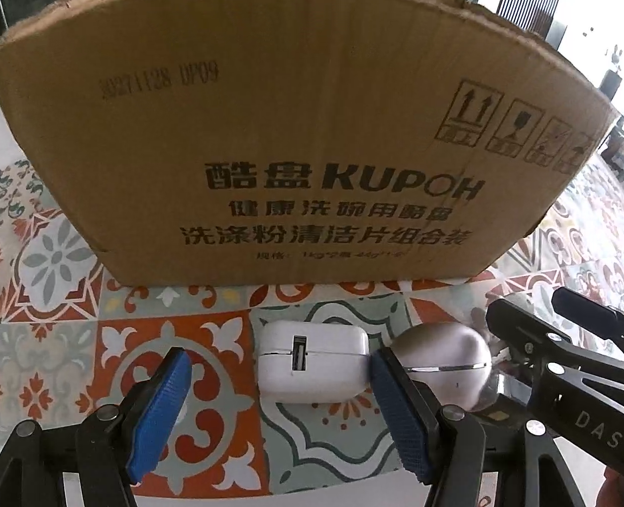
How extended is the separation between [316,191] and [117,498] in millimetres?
107

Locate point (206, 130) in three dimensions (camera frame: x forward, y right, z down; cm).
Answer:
(7.8, -2.9, -3.5)

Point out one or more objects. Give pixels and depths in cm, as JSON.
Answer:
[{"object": "cardboard box", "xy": [283, 131], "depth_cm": 8.3}, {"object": "white charger", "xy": [312, 367], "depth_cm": 11.1}, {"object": "silver rounded case", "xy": [449, 363], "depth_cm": 13.5}]

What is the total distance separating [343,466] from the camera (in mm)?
127

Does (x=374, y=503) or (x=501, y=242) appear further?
(x=501, y=242)

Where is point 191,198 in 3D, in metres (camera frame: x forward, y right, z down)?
(0.102, -0.042, -0.020)

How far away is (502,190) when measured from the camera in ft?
0.367

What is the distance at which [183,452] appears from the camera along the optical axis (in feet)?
0.391

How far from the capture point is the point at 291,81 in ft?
0.225

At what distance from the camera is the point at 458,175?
104 mm

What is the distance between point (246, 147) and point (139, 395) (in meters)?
0.082

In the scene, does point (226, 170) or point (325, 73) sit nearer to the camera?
point (325, 73)

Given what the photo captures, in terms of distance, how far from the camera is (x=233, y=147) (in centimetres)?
8.5

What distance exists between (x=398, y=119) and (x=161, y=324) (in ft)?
0.499

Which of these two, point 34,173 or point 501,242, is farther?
point 34,173

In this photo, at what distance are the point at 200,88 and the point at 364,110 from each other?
0.143 feet

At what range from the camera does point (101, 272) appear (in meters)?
0.165

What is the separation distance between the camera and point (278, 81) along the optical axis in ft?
0.223
